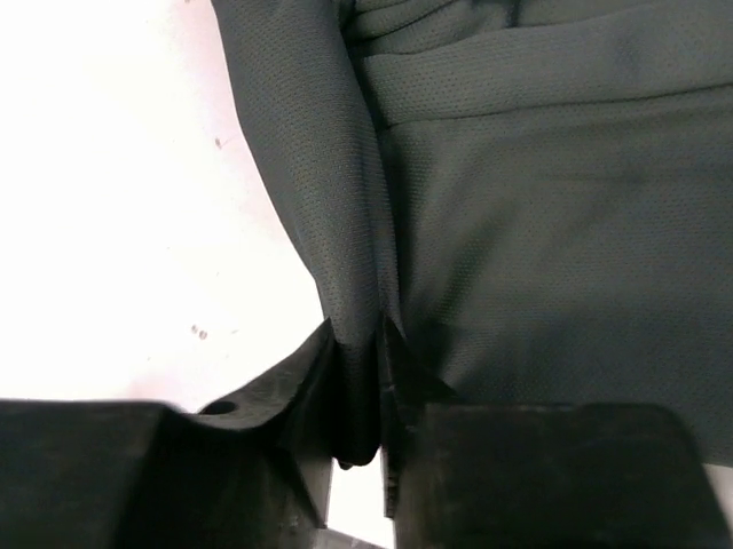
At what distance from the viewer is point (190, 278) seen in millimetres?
195

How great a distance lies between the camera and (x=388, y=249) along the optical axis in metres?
0.134

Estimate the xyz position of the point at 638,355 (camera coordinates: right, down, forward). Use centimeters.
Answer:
(7.1, 2.2, 12.1)

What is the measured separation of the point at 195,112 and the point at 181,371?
118 millimetres

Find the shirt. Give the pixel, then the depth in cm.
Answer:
(550,217), 12.4 cm

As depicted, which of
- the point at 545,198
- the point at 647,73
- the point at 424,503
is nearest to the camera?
the point at 424,503

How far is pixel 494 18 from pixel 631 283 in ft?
0.259

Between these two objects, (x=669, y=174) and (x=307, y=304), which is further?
(x=307, y=304)

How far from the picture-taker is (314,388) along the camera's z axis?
8.8cm

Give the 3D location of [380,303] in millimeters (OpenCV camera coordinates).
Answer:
(1, 9, 135)

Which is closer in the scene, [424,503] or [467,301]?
[424,503]

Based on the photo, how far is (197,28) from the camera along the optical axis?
0.534 feet

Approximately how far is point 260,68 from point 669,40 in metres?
0.102

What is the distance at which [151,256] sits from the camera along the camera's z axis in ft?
0.664

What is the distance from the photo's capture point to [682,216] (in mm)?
110

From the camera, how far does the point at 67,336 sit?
0.812 feet

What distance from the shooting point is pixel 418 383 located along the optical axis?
0.089m

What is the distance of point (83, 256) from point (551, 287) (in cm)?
22.0
